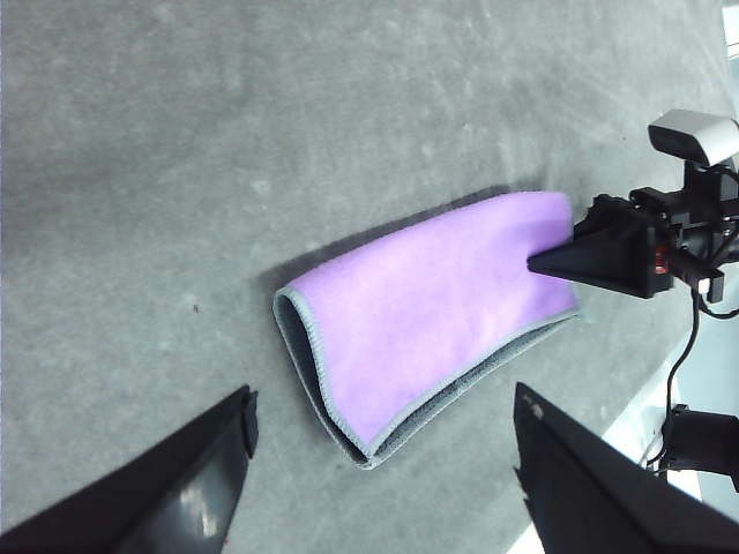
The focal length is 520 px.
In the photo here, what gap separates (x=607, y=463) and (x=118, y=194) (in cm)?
21.7

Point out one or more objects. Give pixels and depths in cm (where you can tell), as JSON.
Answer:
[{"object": "cable", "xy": [689, 345]}, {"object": "cloth", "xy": [426, 300], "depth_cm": 32.6}]

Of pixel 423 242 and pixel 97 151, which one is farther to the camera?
pixel 423 242

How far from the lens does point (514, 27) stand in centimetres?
42.3

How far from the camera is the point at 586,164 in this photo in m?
0.488

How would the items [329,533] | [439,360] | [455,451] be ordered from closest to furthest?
[329,533] → [439,360] → [455,451]

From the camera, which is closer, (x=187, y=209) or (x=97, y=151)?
(x=97, y=151)

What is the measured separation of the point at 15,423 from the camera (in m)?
0.201

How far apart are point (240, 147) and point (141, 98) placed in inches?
1.93

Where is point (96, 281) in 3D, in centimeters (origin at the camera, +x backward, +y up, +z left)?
(-22.1, -0.2, 12.1)

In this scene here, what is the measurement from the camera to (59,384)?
0.211 meters

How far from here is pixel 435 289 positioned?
0.332 m

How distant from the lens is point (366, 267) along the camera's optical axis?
0.291 metres

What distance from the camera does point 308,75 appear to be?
0.965 ft

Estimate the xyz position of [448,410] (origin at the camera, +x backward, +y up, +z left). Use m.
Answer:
(-0.356, -0.091, -0.044)

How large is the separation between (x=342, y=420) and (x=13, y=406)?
144mm

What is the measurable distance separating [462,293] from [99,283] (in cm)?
21.5

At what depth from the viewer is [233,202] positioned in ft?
0.861
